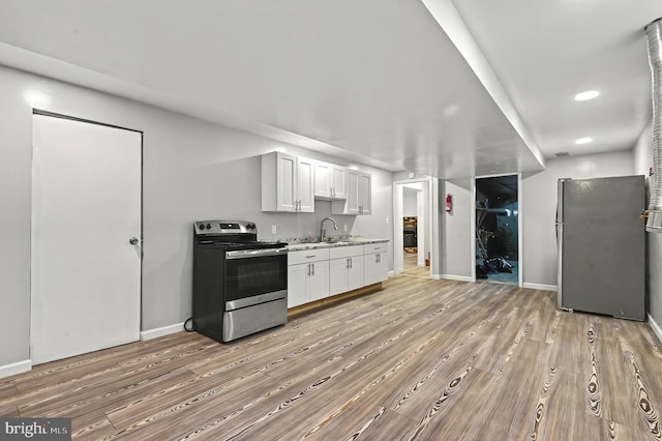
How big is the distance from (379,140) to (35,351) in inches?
147

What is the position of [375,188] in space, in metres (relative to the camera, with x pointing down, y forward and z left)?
(-0.65, 6.62, -0.92)

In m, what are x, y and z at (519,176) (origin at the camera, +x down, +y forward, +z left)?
(-0.79, 5.84, -3.41)

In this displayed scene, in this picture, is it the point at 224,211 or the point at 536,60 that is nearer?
the point at 536,60

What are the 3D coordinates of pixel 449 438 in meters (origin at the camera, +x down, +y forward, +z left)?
(1.15, 1.71, -0.63)

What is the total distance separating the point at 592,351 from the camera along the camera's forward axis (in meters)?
2.88

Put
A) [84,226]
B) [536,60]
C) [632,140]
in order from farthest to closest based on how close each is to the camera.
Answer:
[632,140]
[84,226]
[536,60]

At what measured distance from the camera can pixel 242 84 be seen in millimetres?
2283

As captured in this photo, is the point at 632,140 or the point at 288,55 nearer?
the point at 288,55

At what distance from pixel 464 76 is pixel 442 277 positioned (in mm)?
5243

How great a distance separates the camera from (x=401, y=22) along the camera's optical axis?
1525 millimetres

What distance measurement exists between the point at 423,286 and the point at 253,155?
12.3ft

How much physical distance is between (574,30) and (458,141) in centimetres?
179

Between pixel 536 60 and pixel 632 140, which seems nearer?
pixel 536 60

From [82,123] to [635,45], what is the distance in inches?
167

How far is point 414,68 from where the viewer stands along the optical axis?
200cm

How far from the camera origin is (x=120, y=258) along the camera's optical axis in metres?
3.03

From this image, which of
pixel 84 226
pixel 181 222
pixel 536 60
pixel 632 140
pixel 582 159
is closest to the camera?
pixel 536 60

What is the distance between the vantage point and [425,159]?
4824 mm

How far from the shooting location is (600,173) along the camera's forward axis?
518cm

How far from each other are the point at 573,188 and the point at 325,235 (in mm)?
3507

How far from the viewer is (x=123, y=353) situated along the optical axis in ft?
9.36

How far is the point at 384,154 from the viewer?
4.59 m
